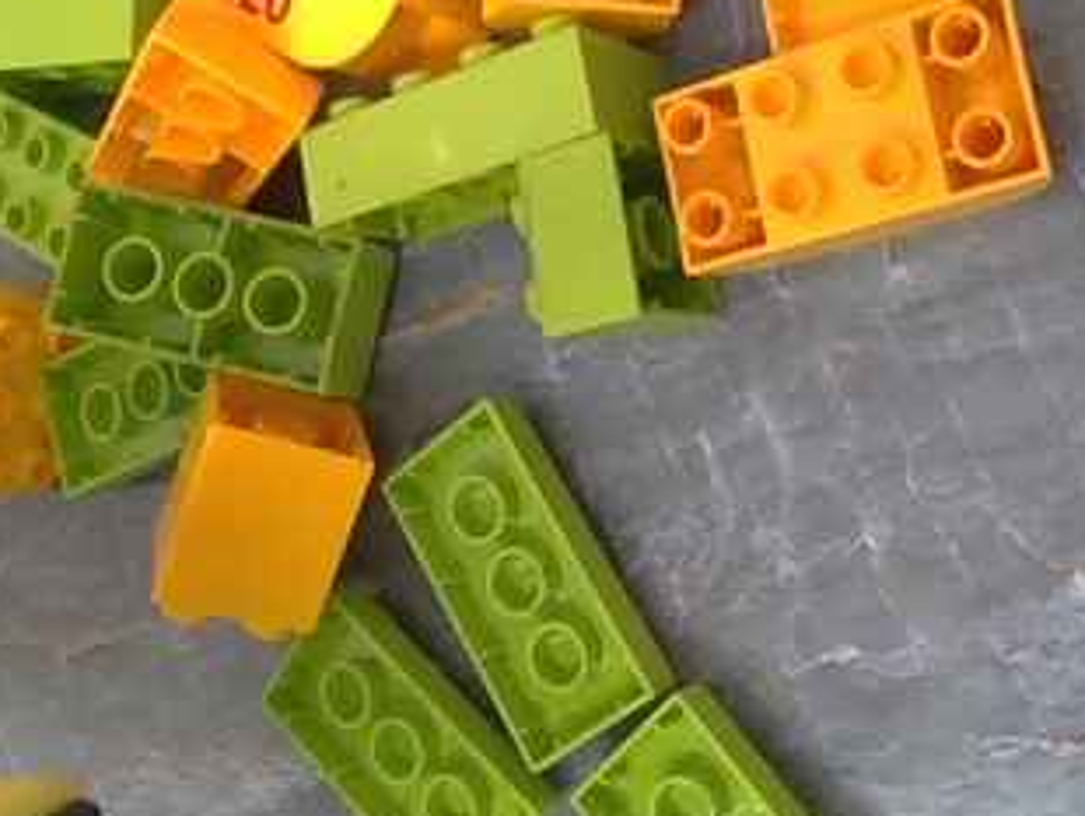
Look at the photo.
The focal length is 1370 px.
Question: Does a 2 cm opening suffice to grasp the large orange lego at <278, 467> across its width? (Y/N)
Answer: N.

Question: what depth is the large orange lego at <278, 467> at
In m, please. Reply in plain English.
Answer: The large orange lego at <278, 467> sits 0.257 m from the camera.

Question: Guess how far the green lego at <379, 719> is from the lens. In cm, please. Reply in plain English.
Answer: From where the picture was taken, the green lego at <379, 719> is about 27.7 cm away.

